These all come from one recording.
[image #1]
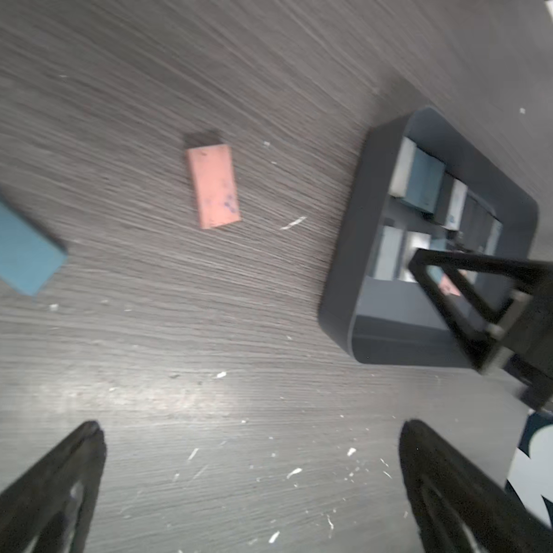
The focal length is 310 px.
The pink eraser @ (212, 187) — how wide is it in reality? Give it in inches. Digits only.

1.0

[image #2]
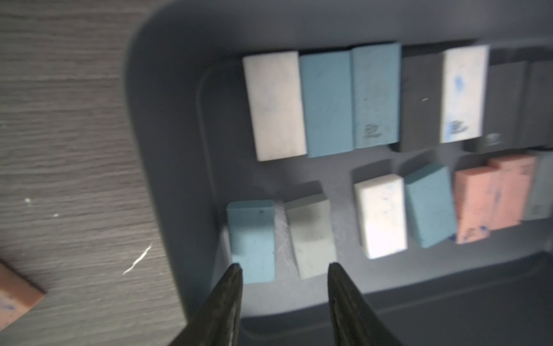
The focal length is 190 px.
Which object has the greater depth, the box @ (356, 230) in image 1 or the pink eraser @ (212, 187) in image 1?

box

